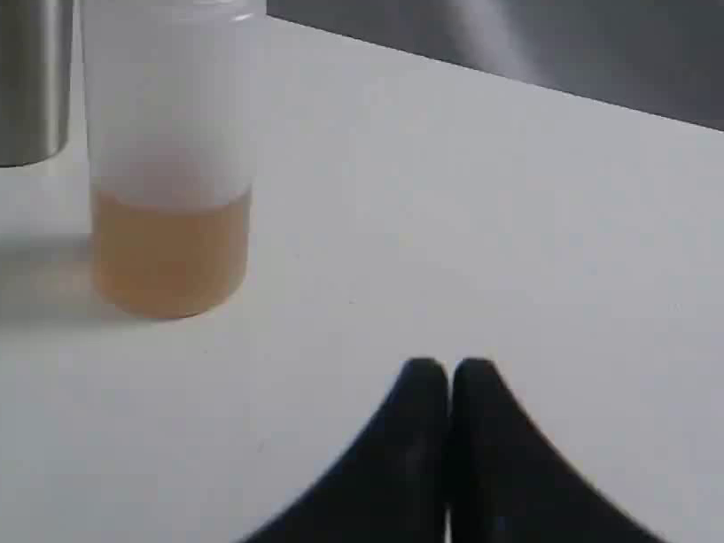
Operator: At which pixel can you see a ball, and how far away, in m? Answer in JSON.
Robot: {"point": null, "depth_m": null}
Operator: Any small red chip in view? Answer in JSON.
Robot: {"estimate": false}
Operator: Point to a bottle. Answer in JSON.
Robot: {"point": [170, 141]}
